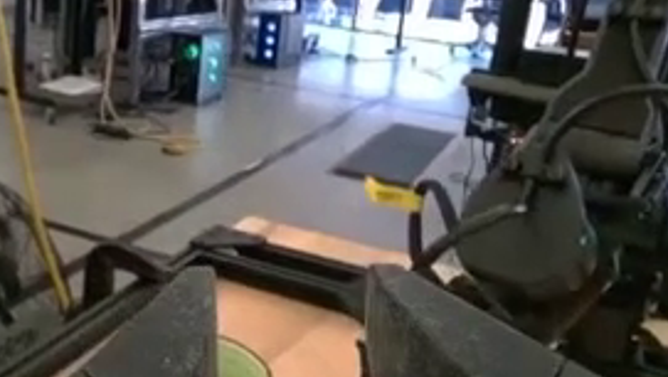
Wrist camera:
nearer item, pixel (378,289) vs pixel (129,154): pixel (378,289)
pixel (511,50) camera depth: 4 feet
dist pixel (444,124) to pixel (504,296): 17 feet
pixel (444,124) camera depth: 18 feet
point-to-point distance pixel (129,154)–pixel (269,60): 7 feet
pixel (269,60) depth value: 20 feet
